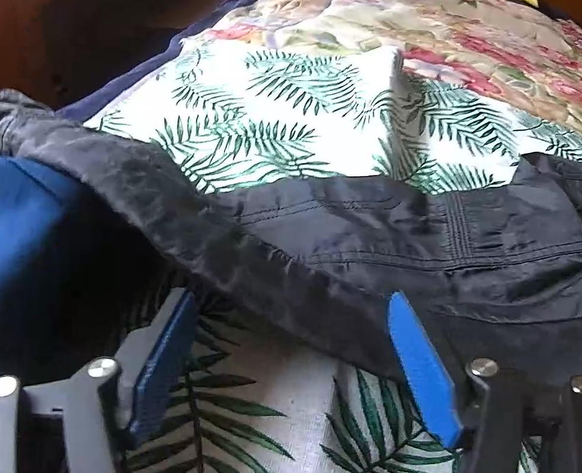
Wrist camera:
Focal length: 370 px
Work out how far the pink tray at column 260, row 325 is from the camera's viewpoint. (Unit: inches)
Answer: No pink tray in view, so I can't say.
What is the distance between the camera and the point at column 505, row 222, in inches?
Answer: 8.7 inches
From the camera's point of view, is the point at column 14, row 300 or the point at column 573, row 319 farther away?
Answer: The point at column 573, row 319
Does this frame include the bedsheet? Answer yes or no.
Answer: Yes
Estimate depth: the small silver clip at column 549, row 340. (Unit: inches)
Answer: There isn't a small silver clip in this view.
